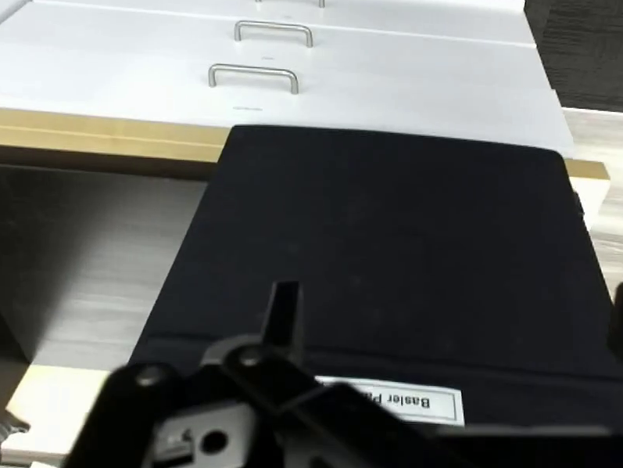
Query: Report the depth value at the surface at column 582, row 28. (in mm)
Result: 1406mm.
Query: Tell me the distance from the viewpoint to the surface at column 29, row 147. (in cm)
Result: 66.8cm.
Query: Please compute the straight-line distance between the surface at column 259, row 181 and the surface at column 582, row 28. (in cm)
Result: 125.5cm.
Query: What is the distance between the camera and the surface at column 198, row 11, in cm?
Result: 92.3cm.
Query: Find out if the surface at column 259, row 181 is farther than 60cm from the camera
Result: No.
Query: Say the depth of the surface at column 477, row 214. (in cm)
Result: 47.1cm.
